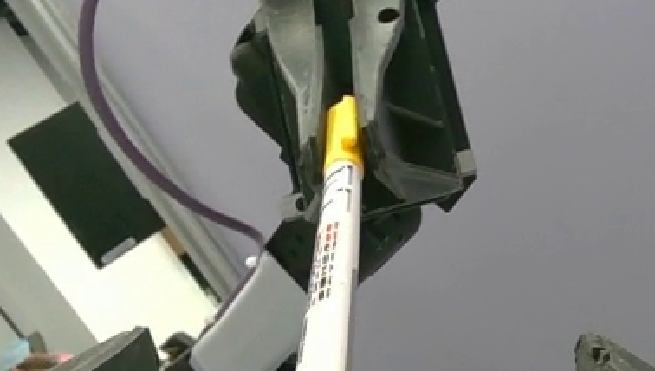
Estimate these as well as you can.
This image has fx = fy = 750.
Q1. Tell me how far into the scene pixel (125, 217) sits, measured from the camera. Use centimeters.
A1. approximately 103cm

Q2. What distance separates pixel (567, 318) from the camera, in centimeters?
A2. approximately 75cm

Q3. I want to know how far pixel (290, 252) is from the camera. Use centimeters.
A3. approximately 45cm

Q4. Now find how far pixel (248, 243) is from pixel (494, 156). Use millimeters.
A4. approximately 302mm

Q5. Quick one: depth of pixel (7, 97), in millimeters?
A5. approximately 3635mm

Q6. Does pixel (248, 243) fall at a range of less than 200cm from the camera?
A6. yes

